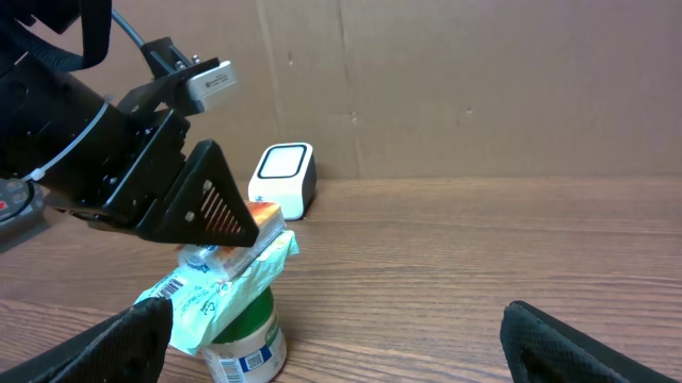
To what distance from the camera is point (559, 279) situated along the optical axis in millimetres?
350

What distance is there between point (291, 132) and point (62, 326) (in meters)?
0.438

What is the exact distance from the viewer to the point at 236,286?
241 mm

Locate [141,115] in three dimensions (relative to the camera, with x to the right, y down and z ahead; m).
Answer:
(-0.115, -0.044, 0.201)

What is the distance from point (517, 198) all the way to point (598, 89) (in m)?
0.189

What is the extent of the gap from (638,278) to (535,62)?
31.5cm

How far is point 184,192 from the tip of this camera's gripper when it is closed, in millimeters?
134

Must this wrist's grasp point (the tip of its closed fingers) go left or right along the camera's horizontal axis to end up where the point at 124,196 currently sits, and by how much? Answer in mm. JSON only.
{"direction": "left", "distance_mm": 105}

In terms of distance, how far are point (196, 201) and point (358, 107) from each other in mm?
440

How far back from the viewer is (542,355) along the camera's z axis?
0.251 ft

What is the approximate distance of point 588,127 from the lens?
512 mm

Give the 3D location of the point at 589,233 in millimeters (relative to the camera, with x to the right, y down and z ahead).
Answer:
(302, 52, 410)

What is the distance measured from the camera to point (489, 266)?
38.1 centimetres

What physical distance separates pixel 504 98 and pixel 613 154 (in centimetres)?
18.4

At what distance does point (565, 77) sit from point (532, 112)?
0.203 feet

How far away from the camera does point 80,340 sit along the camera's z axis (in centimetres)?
6.7

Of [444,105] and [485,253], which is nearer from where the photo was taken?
[485,253]

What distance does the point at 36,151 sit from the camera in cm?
15.8

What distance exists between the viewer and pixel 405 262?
409 mm

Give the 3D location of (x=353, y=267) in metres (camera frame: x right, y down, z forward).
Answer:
(0.018, 0.093, 0.414)

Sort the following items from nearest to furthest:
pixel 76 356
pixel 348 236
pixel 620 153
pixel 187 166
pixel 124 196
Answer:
pixel 76 356 < pixel 124 196 < pixel 187 166 < pixel 348 236 < pixel 620 153

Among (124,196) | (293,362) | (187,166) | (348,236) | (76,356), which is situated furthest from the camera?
(348,236)

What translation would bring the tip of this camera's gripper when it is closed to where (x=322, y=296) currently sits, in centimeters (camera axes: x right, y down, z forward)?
(-1.7, 8.1, 28.1)

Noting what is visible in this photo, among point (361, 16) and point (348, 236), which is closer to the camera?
point (348, 236)

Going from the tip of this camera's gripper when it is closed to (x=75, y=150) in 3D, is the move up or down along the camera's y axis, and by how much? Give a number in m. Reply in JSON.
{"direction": "up", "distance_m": 0.054}

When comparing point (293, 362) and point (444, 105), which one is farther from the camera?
point (444, 105)

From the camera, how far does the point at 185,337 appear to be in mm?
220
